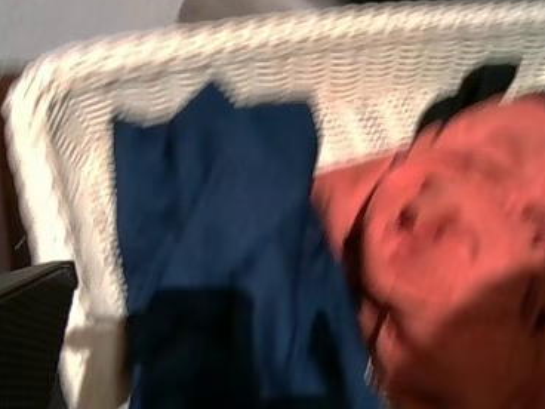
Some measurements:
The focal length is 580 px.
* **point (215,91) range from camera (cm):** 30.9
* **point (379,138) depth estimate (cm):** 36.1
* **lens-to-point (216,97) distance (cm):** 30.8
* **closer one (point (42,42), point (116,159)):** point (116,159)
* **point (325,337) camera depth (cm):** 30.0
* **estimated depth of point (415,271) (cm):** 29.7
